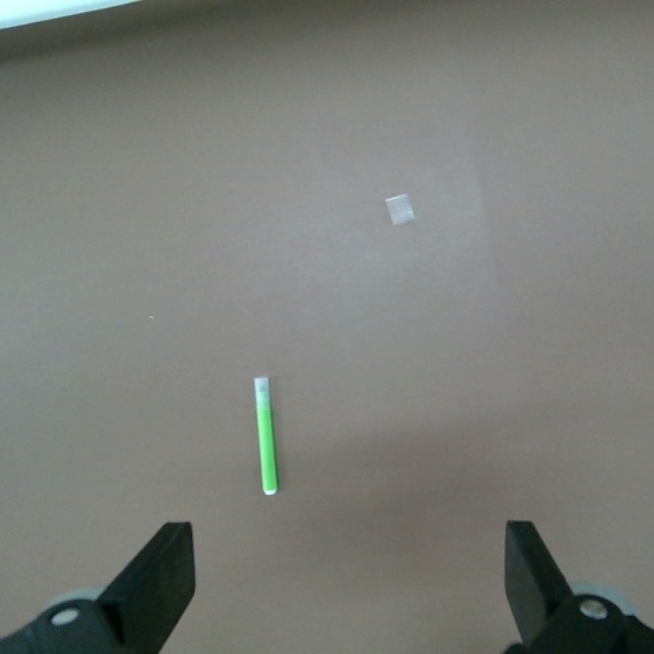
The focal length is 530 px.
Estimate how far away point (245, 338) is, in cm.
59.2
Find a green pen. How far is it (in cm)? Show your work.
Location: (266, 435)
Opposite edges: (261, 376), (271, 494)
Span in the image = √((271 − 261)² + (494 − 376)²) = 118 px
Real span ≈ 13.3 cm
Distance from the camera = focal length × real span ÷ span in the image = 530 × 13.3 ÷ 118 = 59.7 cm
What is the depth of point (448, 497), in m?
0.595
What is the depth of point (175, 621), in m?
0.136
